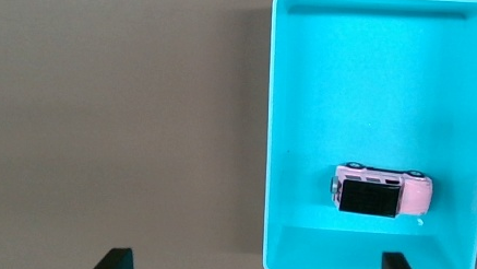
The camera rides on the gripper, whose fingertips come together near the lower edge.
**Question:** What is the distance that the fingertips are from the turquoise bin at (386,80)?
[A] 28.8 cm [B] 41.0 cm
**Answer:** B

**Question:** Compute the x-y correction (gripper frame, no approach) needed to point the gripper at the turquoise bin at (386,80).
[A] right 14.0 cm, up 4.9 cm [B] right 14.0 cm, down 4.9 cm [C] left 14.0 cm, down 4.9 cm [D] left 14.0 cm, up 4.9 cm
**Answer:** A

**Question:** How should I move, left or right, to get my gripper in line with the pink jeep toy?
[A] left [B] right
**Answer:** B

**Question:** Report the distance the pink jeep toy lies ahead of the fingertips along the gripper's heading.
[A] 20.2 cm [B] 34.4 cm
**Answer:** B

